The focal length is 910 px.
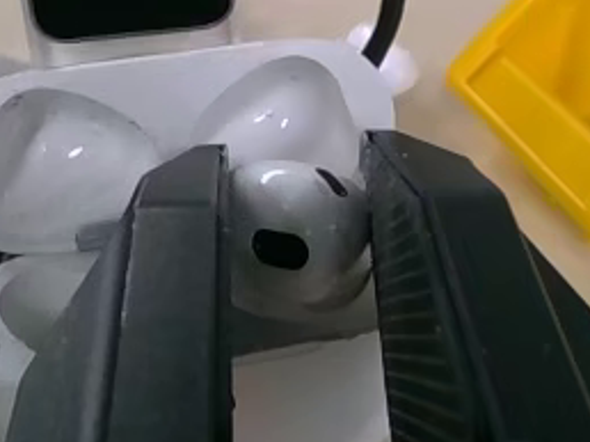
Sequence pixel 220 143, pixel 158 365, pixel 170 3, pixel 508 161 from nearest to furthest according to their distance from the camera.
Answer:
1. pixel 158 365
2. pixel 220 143
3. pixel 170 3
4. pixel 508 161

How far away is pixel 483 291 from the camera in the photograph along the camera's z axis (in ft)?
0.23

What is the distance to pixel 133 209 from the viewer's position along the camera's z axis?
7.9 cm

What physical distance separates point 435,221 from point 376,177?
0.02m

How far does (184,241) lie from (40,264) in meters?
0.05

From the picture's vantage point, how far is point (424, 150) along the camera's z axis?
3.74 inches

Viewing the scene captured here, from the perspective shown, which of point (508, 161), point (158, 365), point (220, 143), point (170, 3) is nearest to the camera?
point (158, 365)

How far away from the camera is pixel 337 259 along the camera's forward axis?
0.10 metres

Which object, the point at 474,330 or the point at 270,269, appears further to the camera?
the point at 270,269

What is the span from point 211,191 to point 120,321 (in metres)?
0.02

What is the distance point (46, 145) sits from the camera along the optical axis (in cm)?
10.8

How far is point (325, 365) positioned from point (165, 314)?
5.2cm

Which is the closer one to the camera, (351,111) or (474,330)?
(474,330)

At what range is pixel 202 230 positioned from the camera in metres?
0.07

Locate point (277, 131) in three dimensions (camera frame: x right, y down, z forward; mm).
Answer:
(-2, -10, 105)

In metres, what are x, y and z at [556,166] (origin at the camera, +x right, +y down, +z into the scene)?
(0.095, -0.020, 0.334)

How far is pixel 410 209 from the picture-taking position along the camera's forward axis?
79 mm

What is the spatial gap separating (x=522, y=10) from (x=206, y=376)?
13.18 inches

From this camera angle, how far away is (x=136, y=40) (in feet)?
0.58

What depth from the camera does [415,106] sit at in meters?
0.41

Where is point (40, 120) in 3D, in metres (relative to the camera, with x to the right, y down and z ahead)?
(-0.031, -0.012, 0.108)

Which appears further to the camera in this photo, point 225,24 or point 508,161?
point 508,161

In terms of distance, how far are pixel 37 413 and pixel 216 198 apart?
0.03m
